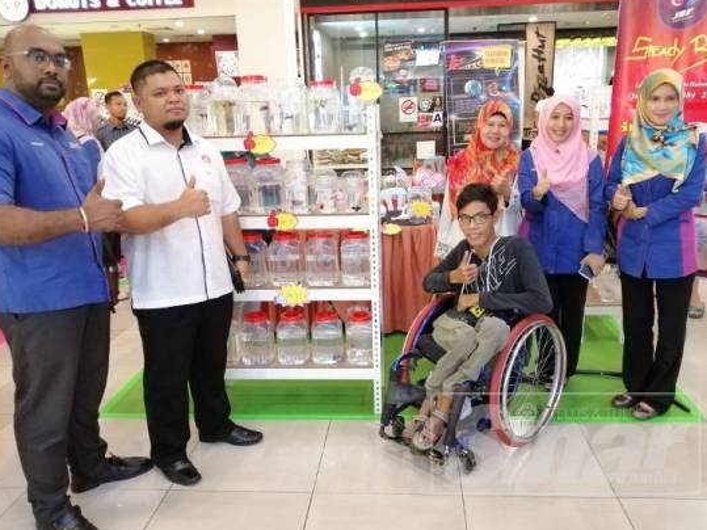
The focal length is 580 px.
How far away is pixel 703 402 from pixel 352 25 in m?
5.95

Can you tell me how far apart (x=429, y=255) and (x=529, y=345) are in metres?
1.09

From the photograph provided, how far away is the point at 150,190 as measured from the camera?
2.11m

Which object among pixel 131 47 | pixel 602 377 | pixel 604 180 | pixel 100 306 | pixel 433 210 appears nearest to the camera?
pixel 100 306

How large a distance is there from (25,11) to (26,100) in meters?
6.79

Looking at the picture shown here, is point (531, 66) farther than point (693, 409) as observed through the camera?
Yes

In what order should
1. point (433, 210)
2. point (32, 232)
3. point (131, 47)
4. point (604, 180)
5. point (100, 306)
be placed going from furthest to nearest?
point (131, 47) > point (433, 210) > point (604, 180) > point (100, 306) > point (32, 232)

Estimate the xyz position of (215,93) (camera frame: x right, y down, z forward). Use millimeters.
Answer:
(-604, -752, 2559)

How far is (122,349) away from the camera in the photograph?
3.83 metres

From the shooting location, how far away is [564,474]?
2271mm

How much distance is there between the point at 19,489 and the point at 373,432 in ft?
4.78

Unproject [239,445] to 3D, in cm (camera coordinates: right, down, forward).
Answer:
(-51, 80, 258)

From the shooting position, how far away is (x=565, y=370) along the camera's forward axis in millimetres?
2741

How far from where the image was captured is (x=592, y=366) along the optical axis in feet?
10.7

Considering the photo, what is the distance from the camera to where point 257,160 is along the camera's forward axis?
2.60 m

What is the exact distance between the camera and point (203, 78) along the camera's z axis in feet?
33.2

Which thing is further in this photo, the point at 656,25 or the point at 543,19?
the point at 543,19

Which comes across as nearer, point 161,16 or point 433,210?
point 433,210

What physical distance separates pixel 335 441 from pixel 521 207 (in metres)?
1.41

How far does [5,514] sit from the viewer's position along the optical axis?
7.14 feet

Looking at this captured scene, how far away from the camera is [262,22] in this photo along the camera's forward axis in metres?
5.61

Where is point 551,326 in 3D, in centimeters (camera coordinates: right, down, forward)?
(83, 26, 241)

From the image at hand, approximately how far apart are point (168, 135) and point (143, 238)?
1.27 feet
